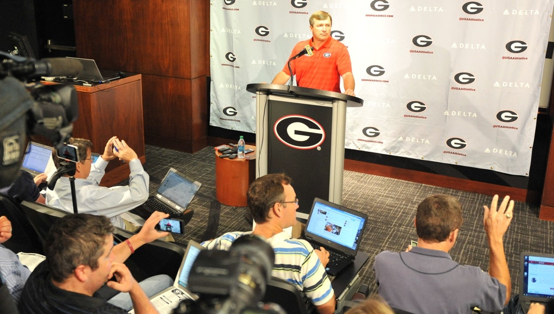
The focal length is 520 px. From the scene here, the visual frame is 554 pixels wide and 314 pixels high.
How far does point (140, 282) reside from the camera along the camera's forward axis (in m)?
2.43

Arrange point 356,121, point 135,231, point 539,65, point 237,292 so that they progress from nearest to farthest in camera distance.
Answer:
1. point 237,292
2. point 135,231
3. point 539,65
4. point 356,121

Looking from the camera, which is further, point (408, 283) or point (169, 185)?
point (169, 185)

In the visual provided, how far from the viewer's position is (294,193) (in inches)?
92.3

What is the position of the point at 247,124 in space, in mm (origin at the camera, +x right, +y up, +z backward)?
(-341, 382, -6090)

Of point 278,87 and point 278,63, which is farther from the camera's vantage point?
point 278,63

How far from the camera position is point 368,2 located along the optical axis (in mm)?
5082

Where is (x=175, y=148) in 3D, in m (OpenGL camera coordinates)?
(-1.24, 0.11, -6.33)

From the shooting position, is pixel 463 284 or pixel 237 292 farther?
pixel 463 284

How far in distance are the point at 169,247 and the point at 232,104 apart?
3.76m

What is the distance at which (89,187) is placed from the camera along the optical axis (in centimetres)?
312

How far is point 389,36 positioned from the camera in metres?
5.07

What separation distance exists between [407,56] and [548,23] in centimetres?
123

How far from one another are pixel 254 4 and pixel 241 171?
2027 mm

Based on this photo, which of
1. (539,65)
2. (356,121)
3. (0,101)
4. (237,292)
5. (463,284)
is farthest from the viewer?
(356,121)

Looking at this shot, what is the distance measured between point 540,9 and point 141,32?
4.16 metres

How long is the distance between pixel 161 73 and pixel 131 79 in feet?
2.30

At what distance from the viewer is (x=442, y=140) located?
203 inches

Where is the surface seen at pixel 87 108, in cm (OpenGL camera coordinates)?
(-182, 47, -496)

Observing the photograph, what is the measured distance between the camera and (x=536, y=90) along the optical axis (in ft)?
15.2

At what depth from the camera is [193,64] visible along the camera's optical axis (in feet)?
19.6

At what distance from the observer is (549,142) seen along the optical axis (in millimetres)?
4773

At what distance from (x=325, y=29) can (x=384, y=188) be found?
5.77 feet
